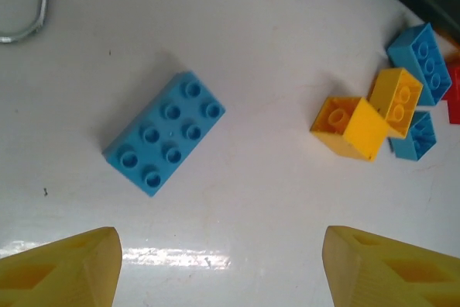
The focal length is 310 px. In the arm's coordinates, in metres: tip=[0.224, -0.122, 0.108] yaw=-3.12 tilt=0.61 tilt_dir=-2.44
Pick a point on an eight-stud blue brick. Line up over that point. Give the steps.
Eight-stud blue brick: pixel (163, 133)
Where the gripper would land: (154, 188)
Offset right in the picture ≈ 0.007 m
Offset up in the picture ≈ 0.028 m
Picture right, in the arm's axes = (cos(yaw), sin(yaw)) = (cos(-3.12), sin(-3.12)) = (-1.000, -0.022)
Picture up, in the arm's axes = (-sin(yaw), cos(yaw)) = (0.022, -1.000)
Move = offset right · picture right + offset up · picture up = 0.007 · (-1.000, -0.022) + 0.028 · (0.022, -1.000) = (-0.006, -0.028) m
Target = tip + move = (0.224, -0.122) + (-0.006, -0.028) = (0.218, -0.150) m
Length of the move = √((-0.006)² + (-0.028)²) = 0.029 m
Lined up before moving (within 0.02 m)? 0.029 ≥ 0.02, so no
